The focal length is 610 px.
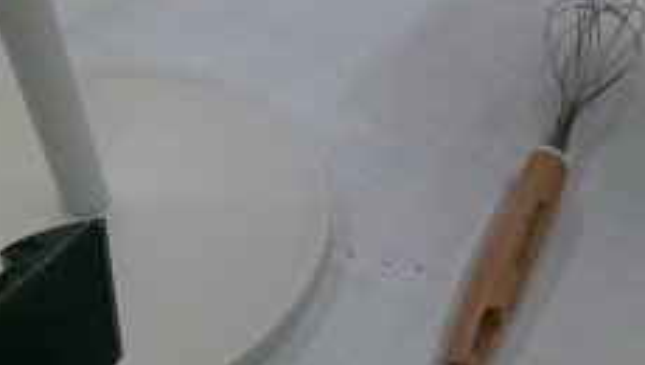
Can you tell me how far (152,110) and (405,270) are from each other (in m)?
0.152

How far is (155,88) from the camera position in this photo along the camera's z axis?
0.327 m

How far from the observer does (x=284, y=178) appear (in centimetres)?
28.2

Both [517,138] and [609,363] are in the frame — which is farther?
[517,138]

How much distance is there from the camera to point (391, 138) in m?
0.321

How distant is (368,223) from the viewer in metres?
0.277

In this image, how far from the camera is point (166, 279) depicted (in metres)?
0.238

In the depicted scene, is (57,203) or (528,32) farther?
(528,32)

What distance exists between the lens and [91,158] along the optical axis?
0.817 feet

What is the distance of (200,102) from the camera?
32.1cm

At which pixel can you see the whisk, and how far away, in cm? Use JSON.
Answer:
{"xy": [523, 206], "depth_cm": 25.8}

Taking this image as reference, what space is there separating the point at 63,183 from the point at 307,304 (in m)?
0.109

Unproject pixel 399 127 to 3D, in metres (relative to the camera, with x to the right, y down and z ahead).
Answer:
(0.042, -0.029, 0.329)

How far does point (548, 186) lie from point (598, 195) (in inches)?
1.86

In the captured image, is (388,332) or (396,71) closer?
(388,332)

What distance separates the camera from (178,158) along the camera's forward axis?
288 mm

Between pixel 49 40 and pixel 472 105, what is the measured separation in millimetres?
223

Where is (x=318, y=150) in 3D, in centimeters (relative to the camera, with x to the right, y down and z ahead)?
(-0.2, -1.5, 29.7)
